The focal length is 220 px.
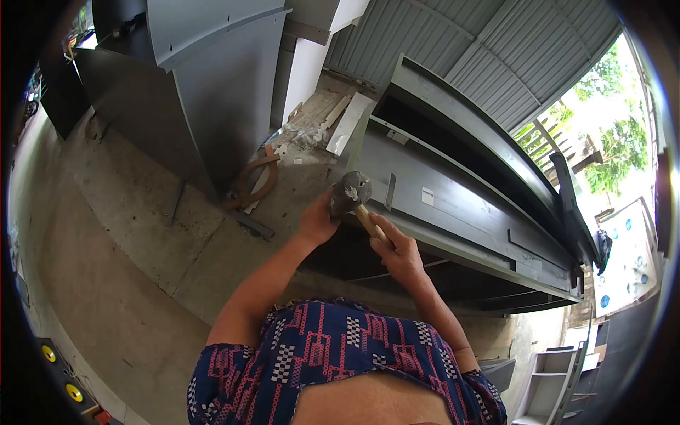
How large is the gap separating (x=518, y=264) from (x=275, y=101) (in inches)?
61.01

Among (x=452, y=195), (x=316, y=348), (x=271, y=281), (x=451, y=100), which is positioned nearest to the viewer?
(x=316, y=348)

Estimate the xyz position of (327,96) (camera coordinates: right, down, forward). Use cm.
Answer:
(-14.0, -105.3, 198.9)

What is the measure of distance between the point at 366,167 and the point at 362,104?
159.3cm

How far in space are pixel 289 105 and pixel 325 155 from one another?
46.9 centimetres

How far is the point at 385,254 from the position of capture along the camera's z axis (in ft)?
1.139

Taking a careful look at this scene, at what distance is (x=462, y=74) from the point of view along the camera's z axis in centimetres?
171.3

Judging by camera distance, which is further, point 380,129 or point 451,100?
point 451,100

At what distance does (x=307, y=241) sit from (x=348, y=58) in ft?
7.266

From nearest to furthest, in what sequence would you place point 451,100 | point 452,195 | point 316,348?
point 316,348
point 452,195
point 451,100

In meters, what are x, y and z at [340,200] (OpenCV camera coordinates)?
(-0.002, -0.002, 0.359)

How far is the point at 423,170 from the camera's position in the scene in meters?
0.590

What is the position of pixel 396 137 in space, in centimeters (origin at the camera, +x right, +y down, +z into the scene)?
(15.7, -18.6, 58.9)

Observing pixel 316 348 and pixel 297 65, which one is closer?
pixel 316 348

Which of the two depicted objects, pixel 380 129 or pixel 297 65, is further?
pixel 297 65

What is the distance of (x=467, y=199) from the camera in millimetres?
612

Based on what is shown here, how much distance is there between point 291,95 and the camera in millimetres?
1355

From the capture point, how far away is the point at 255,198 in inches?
52.04

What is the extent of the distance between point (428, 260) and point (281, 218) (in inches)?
39.46

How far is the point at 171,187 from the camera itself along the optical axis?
3.513 ft

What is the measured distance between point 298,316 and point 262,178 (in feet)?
4.156

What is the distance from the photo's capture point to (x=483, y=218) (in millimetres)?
613

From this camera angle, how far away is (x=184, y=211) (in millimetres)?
1123
